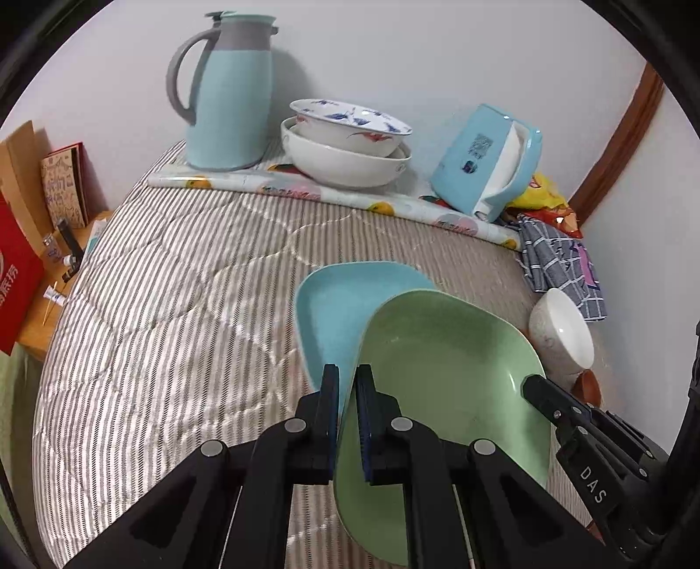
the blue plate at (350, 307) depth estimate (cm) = 24.5
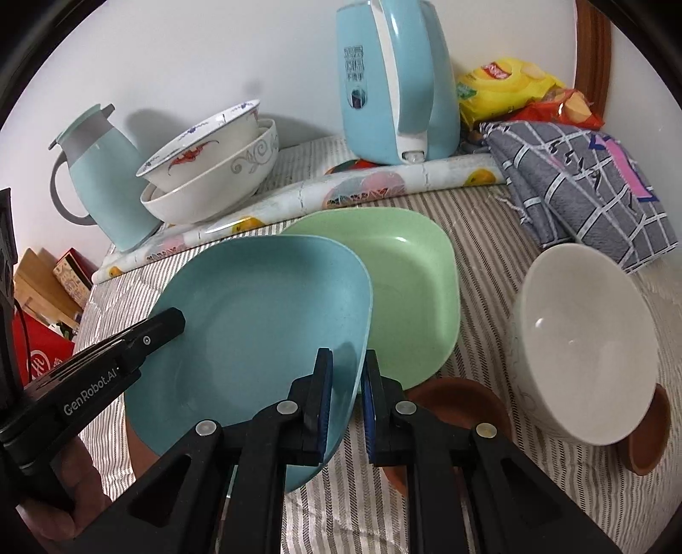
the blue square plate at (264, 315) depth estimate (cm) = 15.8
